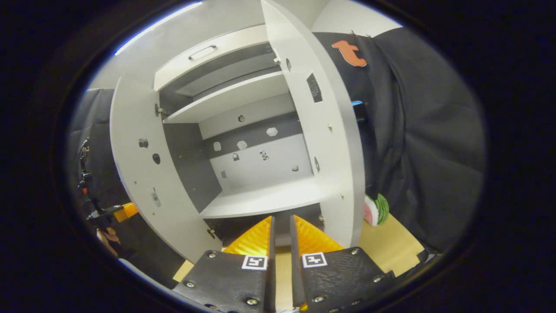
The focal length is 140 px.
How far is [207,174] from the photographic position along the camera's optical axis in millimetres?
522

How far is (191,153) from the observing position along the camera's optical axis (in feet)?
1.473

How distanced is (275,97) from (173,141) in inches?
16.11

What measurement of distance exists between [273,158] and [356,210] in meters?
0.470

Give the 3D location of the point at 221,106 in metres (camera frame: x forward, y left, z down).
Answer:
(0.415, 0.194, -0.208)

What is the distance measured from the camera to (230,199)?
0.481 m

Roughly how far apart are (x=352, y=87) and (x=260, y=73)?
16.34 inches

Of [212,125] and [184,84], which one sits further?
[212,125]

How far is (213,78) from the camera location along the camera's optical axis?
0.389 metres

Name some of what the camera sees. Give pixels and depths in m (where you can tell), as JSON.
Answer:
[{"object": "wooden tabletop", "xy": [390, 243]}, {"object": "half watermelon", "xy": [376, 209], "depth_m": 0.349}]

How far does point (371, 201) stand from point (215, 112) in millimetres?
672

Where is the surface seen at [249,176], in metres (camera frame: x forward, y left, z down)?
(0.583, 0.124, 0.079)

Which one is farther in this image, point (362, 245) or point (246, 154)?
point (246, 154)

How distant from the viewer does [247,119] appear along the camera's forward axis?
0.517m

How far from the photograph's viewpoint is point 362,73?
45.1 cm

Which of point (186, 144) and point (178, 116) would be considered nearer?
point (178, 116)

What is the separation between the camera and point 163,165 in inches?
11.65

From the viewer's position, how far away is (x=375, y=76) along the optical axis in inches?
16.75
